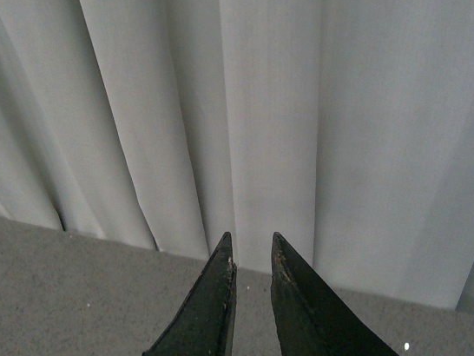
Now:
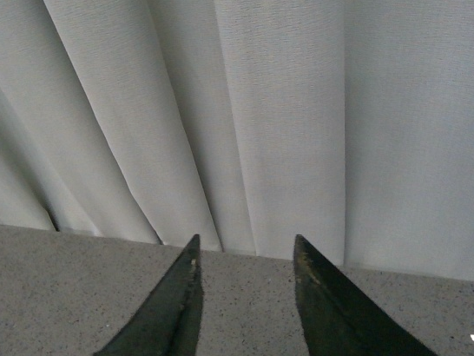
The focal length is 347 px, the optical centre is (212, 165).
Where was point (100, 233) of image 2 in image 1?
[104, 236]
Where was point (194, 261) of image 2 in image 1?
on the gripper
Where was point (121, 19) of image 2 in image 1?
[152, 71]
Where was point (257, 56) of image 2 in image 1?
[251, 110]
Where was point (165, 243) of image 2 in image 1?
[161, 250]
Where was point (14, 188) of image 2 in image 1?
[32, 190]
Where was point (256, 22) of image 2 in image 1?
[253, 87]
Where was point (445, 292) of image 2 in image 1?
[390, 308]
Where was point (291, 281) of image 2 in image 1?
[265, 290]
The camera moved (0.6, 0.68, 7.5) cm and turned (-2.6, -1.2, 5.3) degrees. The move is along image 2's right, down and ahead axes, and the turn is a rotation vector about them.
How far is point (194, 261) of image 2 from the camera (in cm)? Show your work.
In image 1: it moves with the camera, so can't triangulate
Depth ~ 9.0 cm
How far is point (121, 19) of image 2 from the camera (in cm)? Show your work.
In image 1: (152, 71)
Lens distortion: small
With the camera's turn undone = (152, 71) rotated by (2.6, 1.2, -5.3) degrees = (149, 60)
Parallax in y = 60 - 19 = 41 px
Pixels from centre = 60 - 165 = -105 px
Depth = (focal length * move down - pixels from centre * move ahead) / parallax = (347 * 0.68 - (-105) * 7.5) / 41 = (235.96 - (-787.5)) / 41 = 1023.46 / 41 = 25.0 cm
